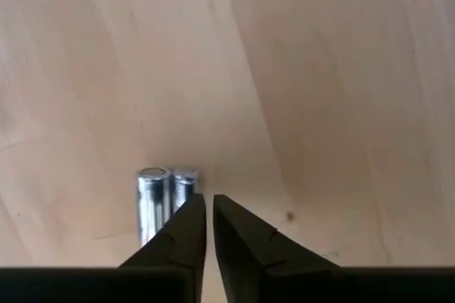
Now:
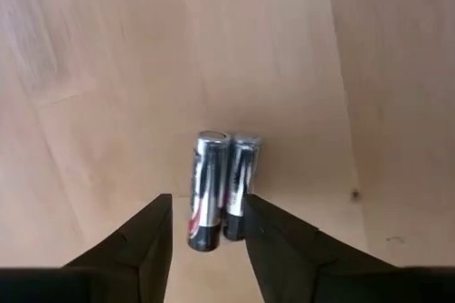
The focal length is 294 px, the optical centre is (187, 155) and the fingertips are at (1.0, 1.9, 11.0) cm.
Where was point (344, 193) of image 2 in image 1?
[280, 215]
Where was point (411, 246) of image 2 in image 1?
[344, 258]
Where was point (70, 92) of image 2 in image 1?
[15, 139]
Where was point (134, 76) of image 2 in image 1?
[75, 121]
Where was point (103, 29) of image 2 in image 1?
[42, 77]
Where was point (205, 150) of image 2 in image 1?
[146, 188]
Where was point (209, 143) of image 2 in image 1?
[149, 181]
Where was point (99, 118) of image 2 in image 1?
[45, 162]
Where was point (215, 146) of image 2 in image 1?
[155, 183]
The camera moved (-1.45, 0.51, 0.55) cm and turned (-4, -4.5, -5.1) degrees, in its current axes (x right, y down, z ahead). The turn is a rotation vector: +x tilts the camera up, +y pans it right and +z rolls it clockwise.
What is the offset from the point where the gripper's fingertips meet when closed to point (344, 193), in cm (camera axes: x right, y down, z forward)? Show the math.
In image 1: (280, 215)
Lens distortion: small
Corrected for the turn = (280, 215) rotated by (4, 4.5, 5.1) degrees = (300, 204)
Parallax in x = 300 - 344 = -44 px
Pixels from centre = 300 - 187 = 113 px
Depth = (focal length * move right - pixels from centre * move ahead) / parallax = (294 * (-1.45) - 113 * 0.55) / (-44) = (-426.3 - 62.15) / (-44) = -488.45 / (-44) = 11.1 cm
Right of the camera = (x - centre x) * depth / focal length = (344 - 187) * 11.1 / 294 = 5.9 cm
Down from the camera = (y - centre y) * depth / focal length = (193 - 155) * 11.1 / 294 = 1.4 cm
From the fingertips = (right, down, depth) - fingertips = (5.9, 1.4, 11.1) - (1.0, 1.9, 11.0) = (4.9, -0.5, 0.1) cm
Is that point where the fingertips would close? maybe
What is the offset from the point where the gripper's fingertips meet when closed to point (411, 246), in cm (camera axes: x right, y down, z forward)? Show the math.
In image 1: (344, 258)
Lens distortion: small
Corrected for the turn = (344, 258) rotated by (4, 4.5, 5.1) degrees = (361, 254)
Parallax in x = 361 - 411 = -50 px
Pixels from centre = 361 - 187 = 174 px
Depth = (focal length * move right - pixels from centre * move ahead) / parallax = (294 * (-1.45) - 174 * 0.55) / (-50) = (-426.3 - 95.7) / (-50) = -522 / (-50) = 10.4 cm
Right of the camera = (x - centre x) * depth / focal length = (411 - 187) * 10.4 / 294 = 7.9 cm
Down from the camera = (y - centre y) * depth / focal length = (246 - 155) * 10.4 / 294 = 3.2 cm
From the fingertips = (right, down, depth) - fingertips = (7.9, 3.2, 10.4) - (1.0, 1.9, 11.0) = (6.9, 1.3, -0.6) cm
Is that point where the fingertips would close? no
